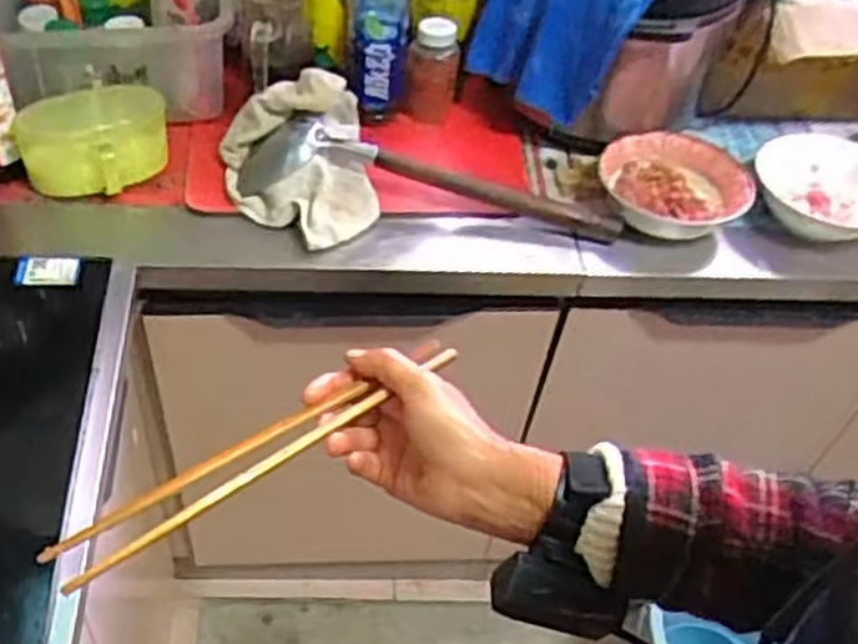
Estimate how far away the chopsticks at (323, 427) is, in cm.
49.8
